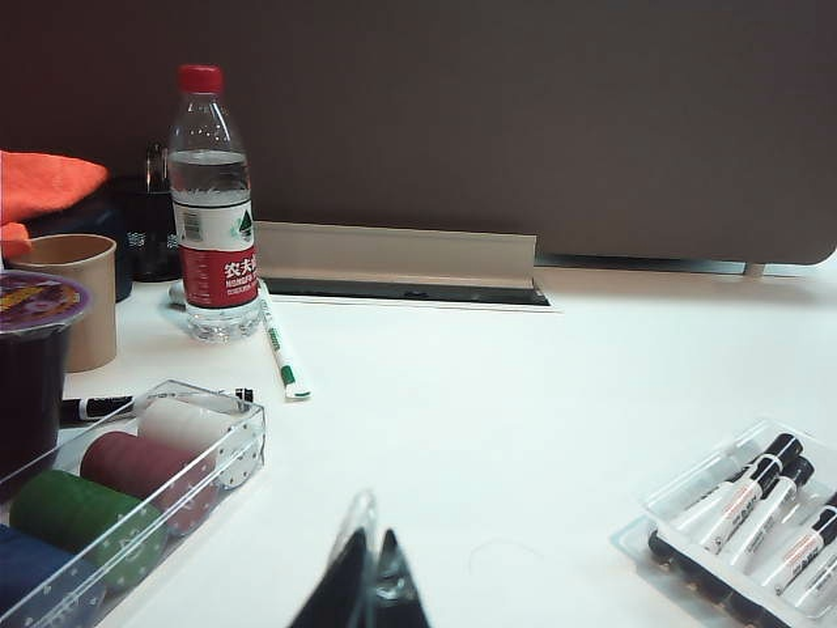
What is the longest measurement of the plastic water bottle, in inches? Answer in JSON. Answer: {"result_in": 8.8}
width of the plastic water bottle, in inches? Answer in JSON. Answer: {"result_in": 2.3}
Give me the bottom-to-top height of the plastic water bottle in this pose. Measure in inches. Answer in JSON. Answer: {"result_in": 8.6}
